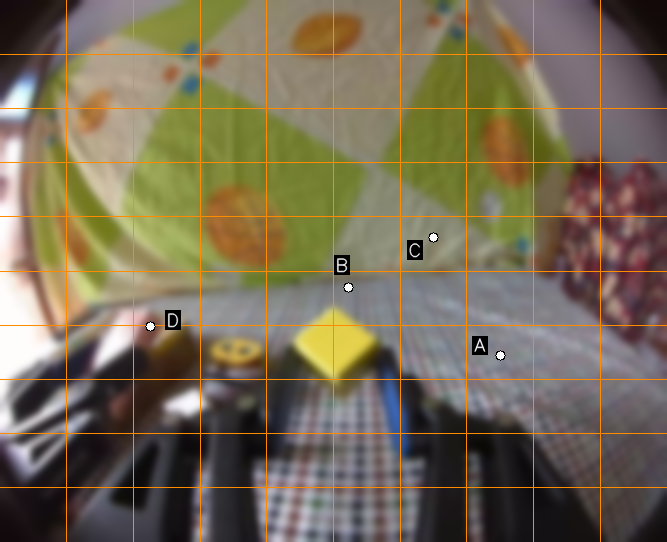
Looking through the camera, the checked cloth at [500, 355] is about 0.243m away.
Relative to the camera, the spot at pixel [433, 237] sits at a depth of 0.457m.
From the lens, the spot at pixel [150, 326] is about 0.131m away.
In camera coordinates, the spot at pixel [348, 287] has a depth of 0.464m.
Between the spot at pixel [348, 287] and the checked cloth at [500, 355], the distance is 0.288m.
